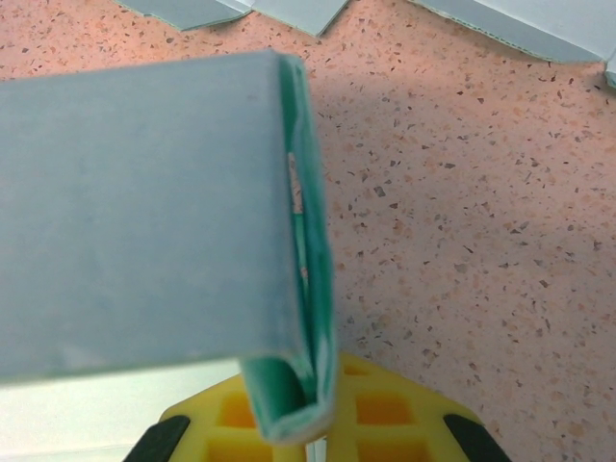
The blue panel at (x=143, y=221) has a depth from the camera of 66 millimetres.
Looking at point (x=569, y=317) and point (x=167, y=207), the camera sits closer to point (x=167, y=207).
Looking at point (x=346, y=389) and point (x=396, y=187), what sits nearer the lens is point (x=346, y=389).
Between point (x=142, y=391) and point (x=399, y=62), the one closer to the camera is point (x=142, y=391).
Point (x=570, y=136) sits 140 millimetres from the camera.
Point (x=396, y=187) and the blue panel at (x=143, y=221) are 100 millimetres apart.
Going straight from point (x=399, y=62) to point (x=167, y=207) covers 129 millimetres.
